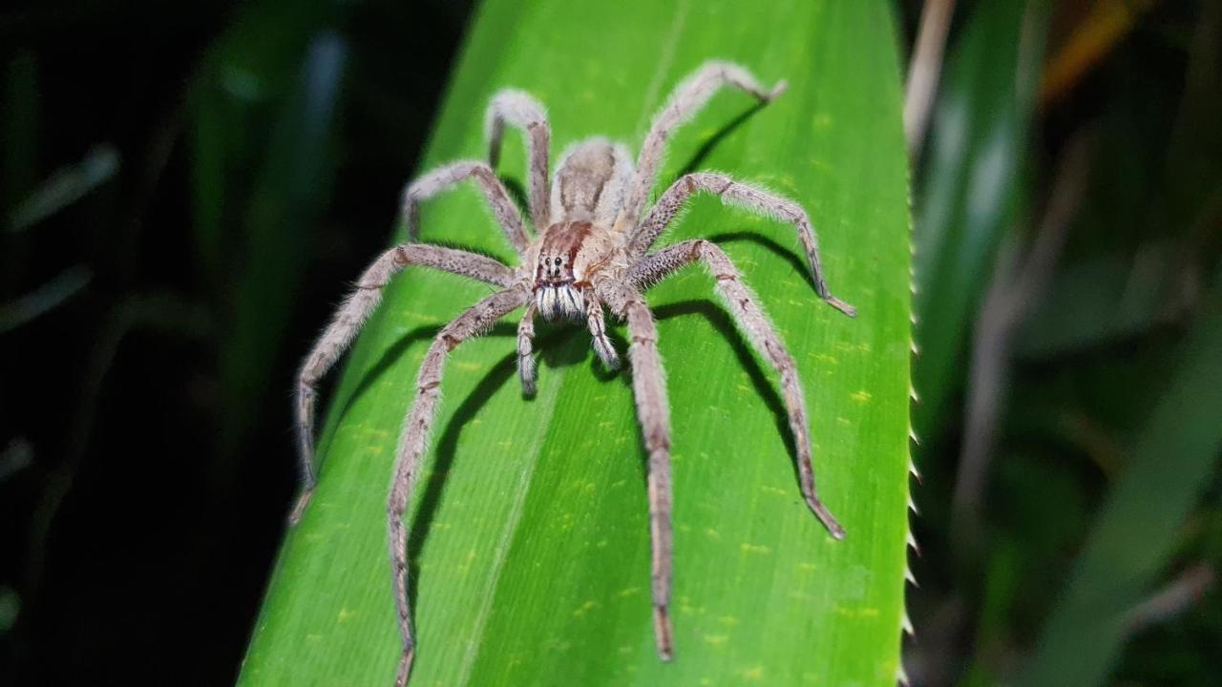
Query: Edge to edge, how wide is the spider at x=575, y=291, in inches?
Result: 2.4 inches.
